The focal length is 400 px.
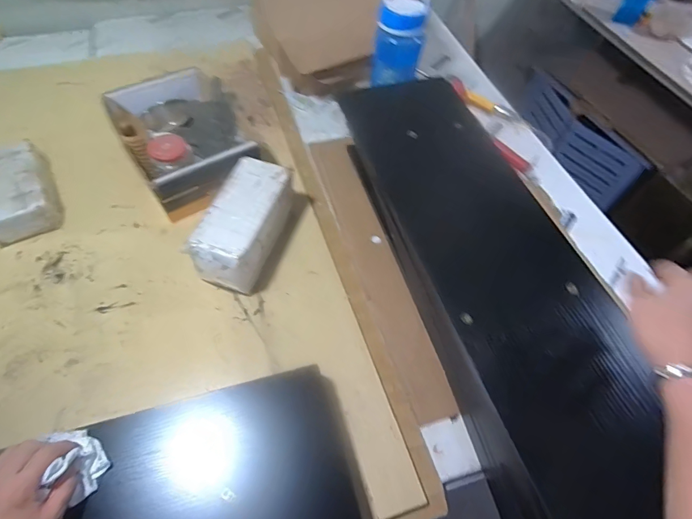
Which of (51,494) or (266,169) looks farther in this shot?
(266,169)

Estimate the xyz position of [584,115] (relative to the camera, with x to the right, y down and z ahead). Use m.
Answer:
(0.924, -0.559, 1.600)

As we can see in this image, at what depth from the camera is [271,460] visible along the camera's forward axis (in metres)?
0.520

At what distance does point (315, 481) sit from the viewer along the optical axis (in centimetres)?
51.7

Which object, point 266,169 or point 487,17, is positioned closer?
point 266,169

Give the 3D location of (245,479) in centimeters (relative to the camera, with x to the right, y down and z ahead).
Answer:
(-12.9, 28.1, 50.7)

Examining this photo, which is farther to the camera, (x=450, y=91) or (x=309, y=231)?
(x=309, y=231)

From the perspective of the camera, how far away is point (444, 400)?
0.622 meters

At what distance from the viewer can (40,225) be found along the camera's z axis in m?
0.720

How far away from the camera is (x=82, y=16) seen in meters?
1.147

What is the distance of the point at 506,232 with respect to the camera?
2.211ft

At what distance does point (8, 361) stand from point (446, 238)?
0.747 meters

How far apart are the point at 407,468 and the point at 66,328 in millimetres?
584

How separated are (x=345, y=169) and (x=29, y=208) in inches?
24.80

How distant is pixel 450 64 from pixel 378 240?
0.704 m

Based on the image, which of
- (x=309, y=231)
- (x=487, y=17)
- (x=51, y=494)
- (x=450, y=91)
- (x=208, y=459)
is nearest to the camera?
(x=51, y=494)

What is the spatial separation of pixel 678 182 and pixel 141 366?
1666 millimetres

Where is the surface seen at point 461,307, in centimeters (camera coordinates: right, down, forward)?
(19.6, 8.2, 69.0)

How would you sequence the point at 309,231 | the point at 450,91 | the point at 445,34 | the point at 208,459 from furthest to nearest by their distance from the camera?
the point at 445,34
the point at 309,231
the point at 450,91
the point at 208,459

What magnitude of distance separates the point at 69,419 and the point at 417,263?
23.90 inches

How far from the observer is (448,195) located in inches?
28.79

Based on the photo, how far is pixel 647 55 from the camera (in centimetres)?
131.3

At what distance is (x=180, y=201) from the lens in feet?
2.431
